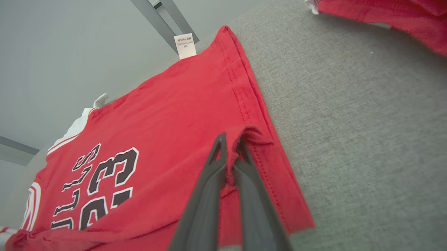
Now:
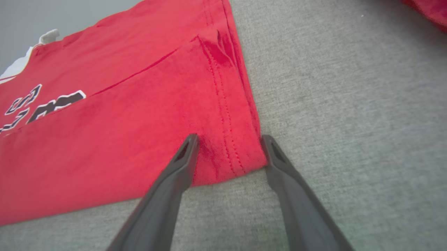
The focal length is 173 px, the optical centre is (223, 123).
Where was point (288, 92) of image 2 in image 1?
[313, 134]
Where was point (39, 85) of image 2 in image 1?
[99, 144]
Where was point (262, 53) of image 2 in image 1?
[283, 99]
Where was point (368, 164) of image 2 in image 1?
[404, 199]
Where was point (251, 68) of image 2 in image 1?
[275, 114]
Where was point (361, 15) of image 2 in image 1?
[371, 52]
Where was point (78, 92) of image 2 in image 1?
[132, 149]
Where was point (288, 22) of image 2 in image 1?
[302, 68]
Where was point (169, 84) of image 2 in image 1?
[206, 136]
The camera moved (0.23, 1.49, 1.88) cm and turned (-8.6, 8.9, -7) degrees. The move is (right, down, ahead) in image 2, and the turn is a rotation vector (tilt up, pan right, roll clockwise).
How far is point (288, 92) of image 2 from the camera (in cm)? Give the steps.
In image 1: (313, 134)
Lens distortion: small
With the camera's turn undone = (313, 134) rotated by (8.6, -8.9, 7) degrees = (281, 117)
Shift in y = 117 - 92 = 25 px
Pixels from centre = 117 - 123 = -6 px
Depth = (focal length × move down - pixels from centre × move ahead) / shift = (173 × 1.49 - (-6) × 1.88) / 25 = (257.77 - (-11.28)) / 25 = 269.05 / 25 = 10.8 cm
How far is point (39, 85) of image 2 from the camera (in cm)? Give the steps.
In image 1: (99, 144)
Lens distortion: too large to triangulate
Depth by eye ≈ 19.2 cm
